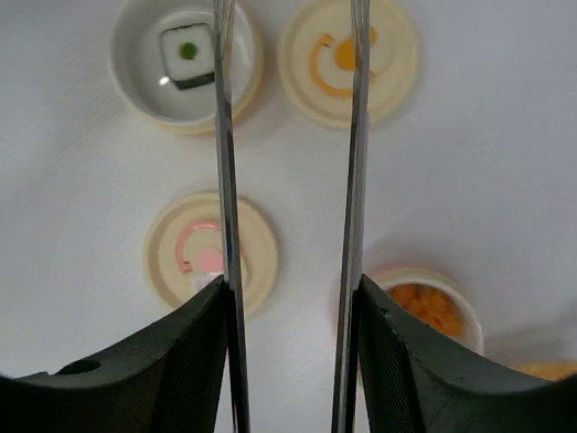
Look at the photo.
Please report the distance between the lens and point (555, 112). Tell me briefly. Relative to the camera, point (555, 112) sits at a depth of 36.6 centimetres.
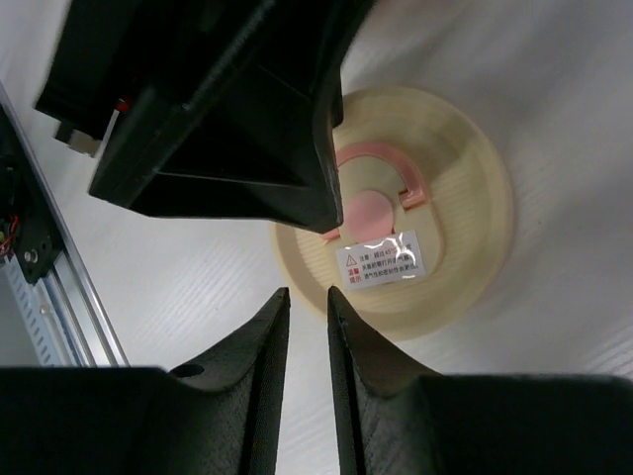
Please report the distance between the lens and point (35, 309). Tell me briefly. Relative to the camera, point (35, 309) sits at a depth of 39.2 centimetres.
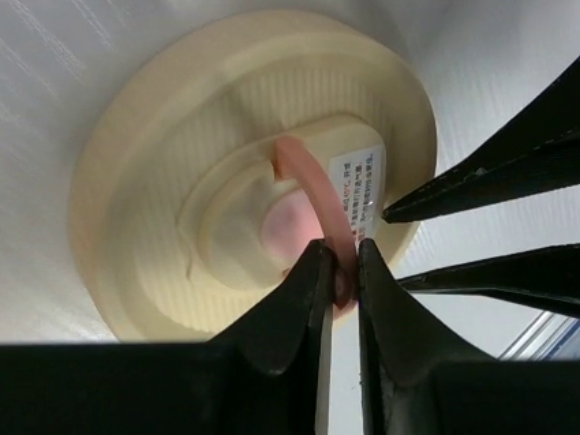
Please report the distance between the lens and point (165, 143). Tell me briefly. Relative to the camera, point (165, 143) sits at a depth of 13.0 centimetres.
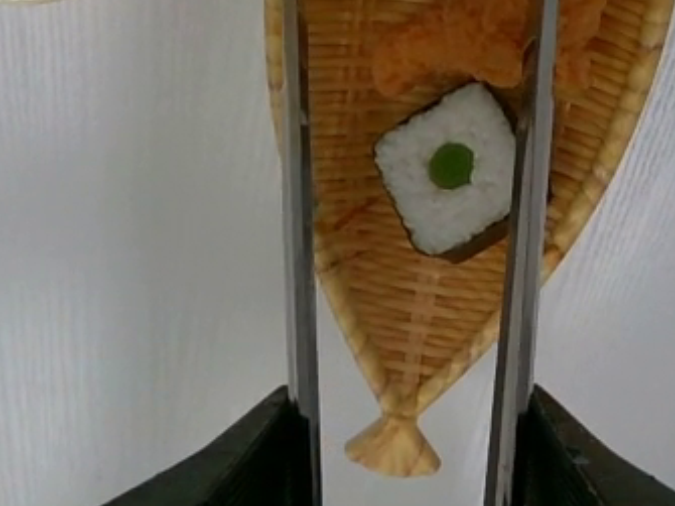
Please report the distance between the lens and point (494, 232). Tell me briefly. Relative to the camera, point (494, 232) sits at a depth of 22.9 centimetres.
